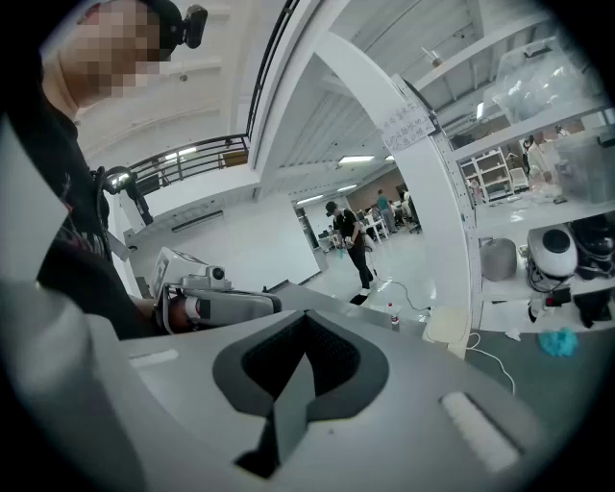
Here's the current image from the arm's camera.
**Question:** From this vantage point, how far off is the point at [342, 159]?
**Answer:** 2949 millimetres

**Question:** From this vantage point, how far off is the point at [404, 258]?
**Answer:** 3060 millimetres

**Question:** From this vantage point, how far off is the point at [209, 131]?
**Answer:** 2675 millimetres

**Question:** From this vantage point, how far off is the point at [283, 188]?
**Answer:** 4357 millimetres

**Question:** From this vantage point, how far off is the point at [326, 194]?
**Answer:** 5231 millimetres

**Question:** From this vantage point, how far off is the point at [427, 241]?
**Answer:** 715 millimetres

